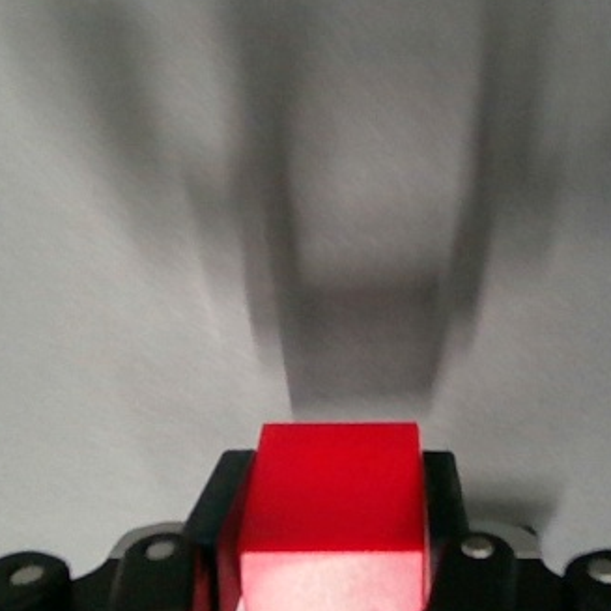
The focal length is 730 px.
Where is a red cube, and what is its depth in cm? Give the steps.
Pixel: (333, 539)
Edges: (239, 546), (426, 543)
Apparent size = √((426 − 239)² + (546 − 543)²) = 187 px
Actual size ≈ 3.3 cm
Depth = focal length × actual size / apparent size = 730 × 3.3 / 187 = 12.9 cm
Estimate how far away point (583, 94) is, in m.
0.14
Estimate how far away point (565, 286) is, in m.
0.17
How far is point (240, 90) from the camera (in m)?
0.13
